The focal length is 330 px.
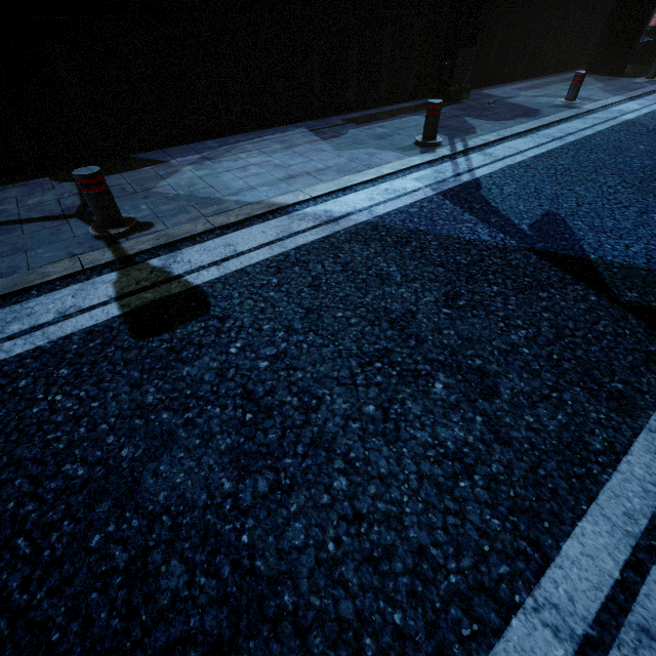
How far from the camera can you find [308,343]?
2.26 m

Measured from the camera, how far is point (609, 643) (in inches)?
46.4

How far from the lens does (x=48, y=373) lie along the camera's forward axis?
6.89ft

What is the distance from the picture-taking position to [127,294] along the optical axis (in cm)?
268

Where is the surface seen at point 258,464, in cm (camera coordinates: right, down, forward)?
(-35, 69, 166)

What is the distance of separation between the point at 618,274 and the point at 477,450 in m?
2.31

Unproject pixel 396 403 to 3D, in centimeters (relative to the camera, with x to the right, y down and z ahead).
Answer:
(40, 44, 191)

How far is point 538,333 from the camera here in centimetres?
230

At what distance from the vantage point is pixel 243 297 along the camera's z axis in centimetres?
263

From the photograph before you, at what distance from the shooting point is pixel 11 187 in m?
4.41

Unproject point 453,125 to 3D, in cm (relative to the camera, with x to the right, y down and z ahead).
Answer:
(247, -399, 646)

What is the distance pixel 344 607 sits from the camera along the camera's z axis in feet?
4.13

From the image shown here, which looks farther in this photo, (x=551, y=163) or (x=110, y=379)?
(x=551, y=163)

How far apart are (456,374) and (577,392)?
69cm

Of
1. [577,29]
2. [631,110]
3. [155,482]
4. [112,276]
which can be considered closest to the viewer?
[155,482]

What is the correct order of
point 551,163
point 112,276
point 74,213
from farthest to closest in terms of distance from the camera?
1. point 551,163
2. point 74,213
3. point 112,276

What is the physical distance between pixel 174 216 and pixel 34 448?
2.74m

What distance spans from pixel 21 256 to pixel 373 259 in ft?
11.0

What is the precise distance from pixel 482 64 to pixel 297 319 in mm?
10664

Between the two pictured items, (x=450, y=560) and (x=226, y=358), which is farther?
(x=226, y=358)

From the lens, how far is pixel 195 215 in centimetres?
372

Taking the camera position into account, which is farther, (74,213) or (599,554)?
(74,213)

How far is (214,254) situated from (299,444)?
2.11 meters
